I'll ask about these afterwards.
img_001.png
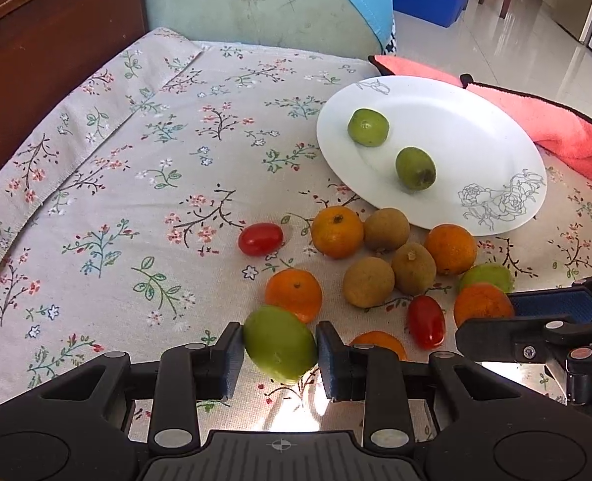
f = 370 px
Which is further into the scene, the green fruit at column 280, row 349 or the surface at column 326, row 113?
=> The surface at column 326, row 113
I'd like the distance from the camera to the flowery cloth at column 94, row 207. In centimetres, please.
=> 24.6cm
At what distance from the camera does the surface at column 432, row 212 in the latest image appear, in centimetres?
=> 24.4cm
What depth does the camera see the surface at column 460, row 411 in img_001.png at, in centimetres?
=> 6.6cm
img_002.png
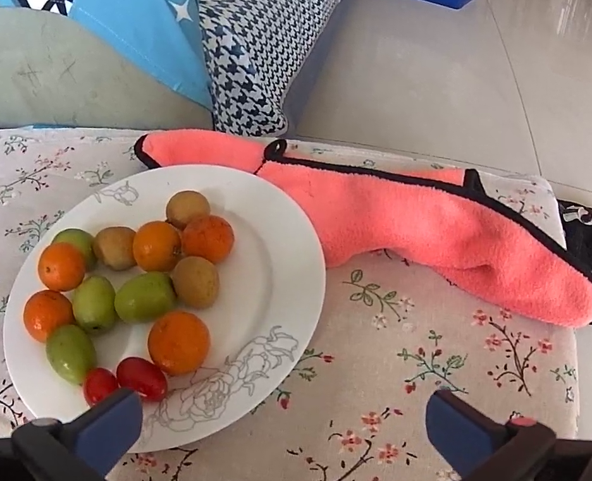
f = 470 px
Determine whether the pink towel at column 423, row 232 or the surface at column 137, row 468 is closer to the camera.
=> The surface at column 137, row 468
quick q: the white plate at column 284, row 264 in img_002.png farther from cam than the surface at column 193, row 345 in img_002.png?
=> Yes
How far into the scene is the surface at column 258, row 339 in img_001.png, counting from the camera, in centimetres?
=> 13.8cm
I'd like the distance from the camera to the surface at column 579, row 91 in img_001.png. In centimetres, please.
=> 129.1cm
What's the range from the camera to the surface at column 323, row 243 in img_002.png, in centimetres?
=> 27.9cm
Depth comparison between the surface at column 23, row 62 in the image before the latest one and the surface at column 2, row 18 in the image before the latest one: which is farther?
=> The surface at column 23, row 62 in the image before the latest one
